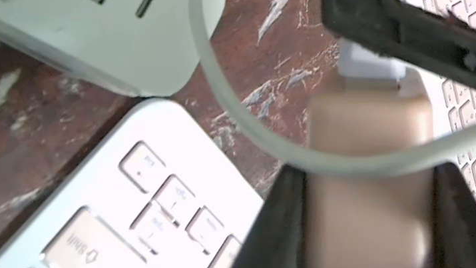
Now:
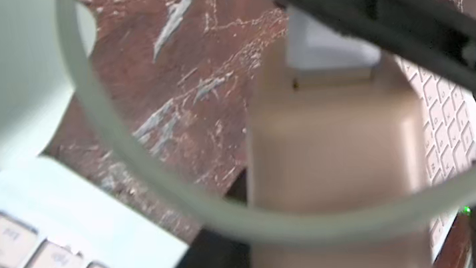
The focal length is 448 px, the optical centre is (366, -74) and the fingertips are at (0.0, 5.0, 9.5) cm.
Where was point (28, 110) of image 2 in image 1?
[174, 52]
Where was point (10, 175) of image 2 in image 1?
[152, 113]
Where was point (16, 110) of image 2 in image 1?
[167, 50]
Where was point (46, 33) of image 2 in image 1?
[186, 4]
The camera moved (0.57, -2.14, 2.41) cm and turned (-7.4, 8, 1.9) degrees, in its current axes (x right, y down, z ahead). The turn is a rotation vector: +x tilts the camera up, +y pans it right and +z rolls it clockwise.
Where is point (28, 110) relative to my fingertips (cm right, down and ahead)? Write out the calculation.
Same point in image 1: (174, 52)
Lens distortion: small
With the camera's turn undone = (174, 52) rotated by (7.4, -8, -1.9) degrees = (105, 6)
Shift in y = 6 − 110 = -104 px
Pixels from centre = 6 − (-74) = 80 px
Depth = (focal length × move down − pixels from centre × move ahead) ÷ shift = (448 × (-2.14) − 80 × 2.41) ÷ (-104) = (-958.72 − 192.8) ÷ (-104) = -1151.52 ÷ (-104) = 11.1 cm
Right of the camera ≈ -8.4 cm
Down from the camera ≈ 4.3 cm
From the fingertips = (right, down, depth) − fingertips = (-8.4, 4.3, 11.1) − (0.0, 5.0, 9.5) = (-8.4, -0.7, 1.6) cm
Would the fingertips close on that exact spot? no
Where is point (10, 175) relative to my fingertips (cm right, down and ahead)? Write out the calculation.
Same point in image 1: (152, 113)
Lens distortion: small
With the camera's turn undone = (152, 113) rotated by (7.4, -8, -1.9) degrees = (88, 68)
Shift in y = 68 − 175 = -107 px
Pixels from centre = 68 − (-74) = 142 px
Depth = (focal length × move down − pixels from centre × move ahead) ÷ shift = (448 × (-2.14) − 142 × 2.41) ÷ (-107) = (-958.72 − 342.22) ÷ (-107) = -1300.94 ÷ (-107) = 12.2 cm
Right of the camera ≈ -9.8 cm
Down from the camera ≈ 6.4 cm
From the fingertips = (right, down, depth) − fingertips = (-9.8, 6.4, 12.2) − (0.0, 5.0, 9.5) = (-9.8, 1.4, 2.7) cm
Would the fingertips close on that exact spot? no
